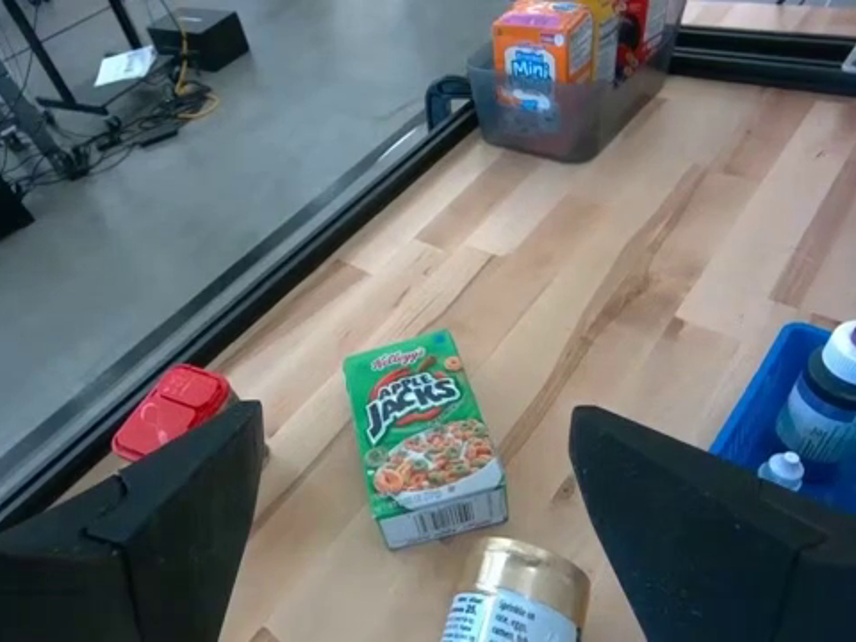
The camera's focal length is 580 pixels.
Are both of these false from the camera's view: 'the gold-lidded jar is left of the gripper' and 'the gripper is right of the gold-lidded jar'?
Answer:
Yes
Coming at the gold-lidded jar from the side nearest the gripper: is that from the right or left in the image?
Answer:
Left
